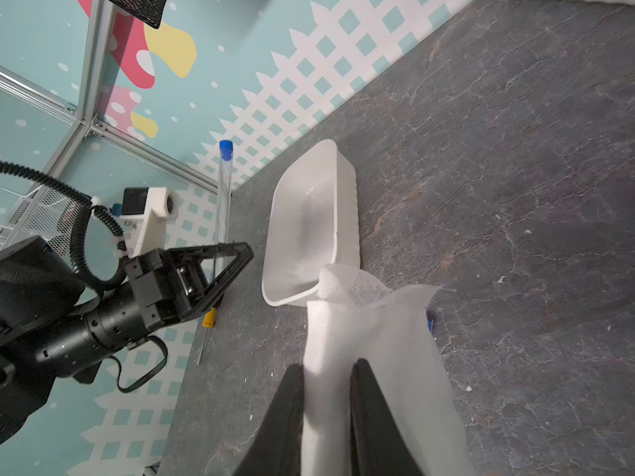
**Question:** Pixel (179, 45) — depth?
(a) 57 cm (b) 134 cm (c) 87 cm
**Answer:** a

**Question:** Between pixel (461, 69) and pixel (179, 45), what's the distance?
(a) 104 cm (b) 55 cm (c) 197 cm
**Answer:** b

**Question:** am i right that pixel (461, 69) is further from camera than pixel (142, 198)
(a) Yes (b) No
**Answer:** a

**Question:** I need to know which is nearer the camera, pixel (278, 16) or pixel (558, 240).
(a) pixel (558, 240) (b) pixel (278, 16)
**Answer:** a

